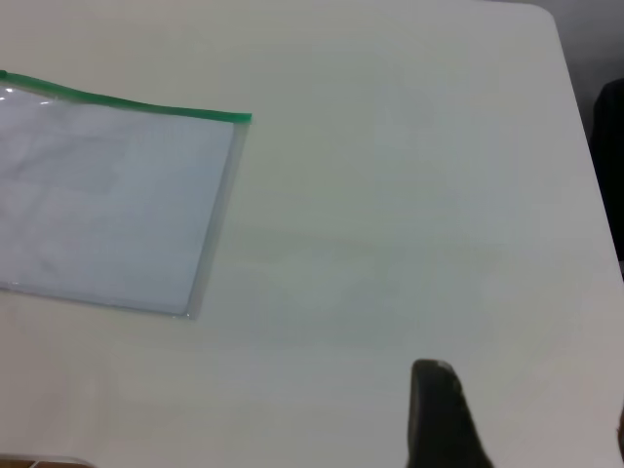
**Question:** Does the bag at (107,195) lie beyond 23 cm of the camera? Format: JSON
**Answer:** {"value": true}

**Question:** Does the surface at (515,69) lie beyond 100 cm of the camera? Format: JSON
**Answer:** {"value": false}

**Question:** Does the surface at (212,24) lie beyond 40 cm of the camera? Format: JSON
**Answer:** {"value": true}

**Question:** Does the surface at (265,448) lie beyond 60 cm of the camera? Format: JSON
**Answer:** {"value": false}

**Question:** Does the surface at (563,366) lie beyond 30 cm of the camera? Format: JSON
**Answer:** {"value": true}

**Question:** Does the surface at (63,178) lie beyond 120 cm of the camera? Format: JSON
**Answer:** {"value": false}

